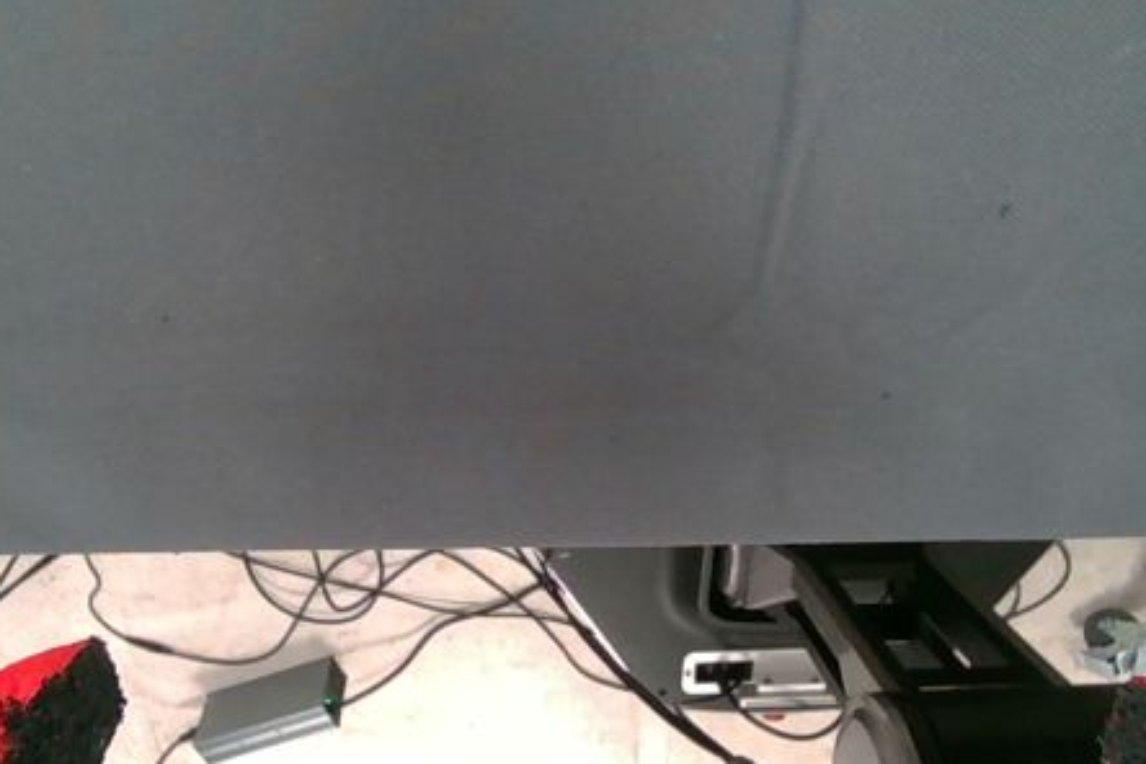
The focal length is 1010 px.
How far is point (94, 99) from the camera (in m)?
0.187
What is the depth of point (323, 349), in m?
0.216
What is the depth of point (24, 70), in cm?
18.4
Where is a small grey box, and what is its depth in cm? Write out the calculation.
Location: (251, 716)
Opposite edges: (196, 731), (345, 687)
Size in pixels = √((345 − 196)² + (731 − 687)²) = 155 px
True size ≈ 23.5 cm
Depth = focal length × true size ÷ size in pixels = 1010 × 23.5 ÷ 155 = 153.1 cm
